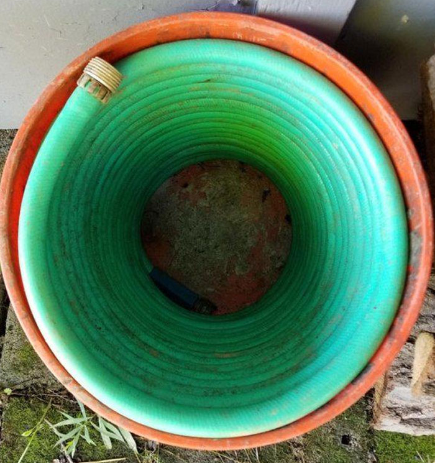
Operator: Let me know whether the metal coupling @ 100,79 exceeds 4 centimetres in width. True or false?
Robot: False
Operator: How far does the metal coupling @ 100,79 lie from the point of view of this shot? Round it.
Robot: Maybe 49 centimetres.
